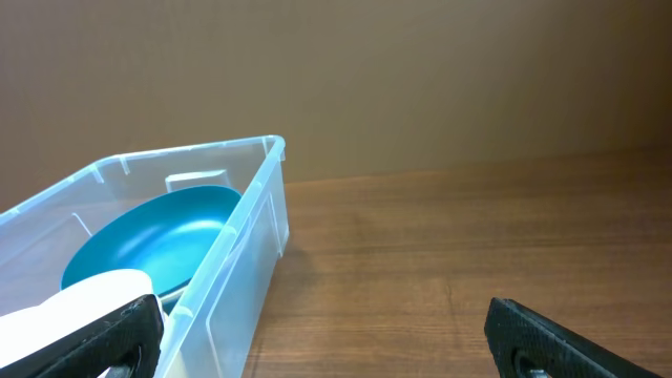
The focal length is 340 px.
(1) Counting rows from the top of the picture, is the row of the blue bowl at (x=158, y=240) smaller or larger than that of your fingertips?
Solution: The row number is smaller for the blue bowl at (x=158, y=240).
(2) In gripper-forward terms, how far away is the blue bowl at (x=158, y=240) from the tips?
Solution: 298 mm forward.
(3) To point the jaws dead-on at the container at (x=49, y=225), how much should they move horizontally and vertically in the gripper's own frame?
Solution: It's 319 mm to the left and 123 mm down.
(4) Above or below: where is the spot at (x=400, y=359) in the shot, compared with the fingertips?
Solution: The spot at (x=400, y=359) appears below the fingertips in the shot.
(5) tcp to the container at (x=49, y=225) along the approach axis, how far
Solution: 252 mm ahead.
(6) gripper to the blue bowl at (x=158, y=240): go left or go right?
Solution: Left, that's it.
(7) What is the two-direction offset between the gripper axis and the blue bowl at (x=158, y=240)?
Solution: To line the gripper up with the blue bowl at (x=158, y=240) in its own frame, it should move 229 mm to the left and 174 mm down.
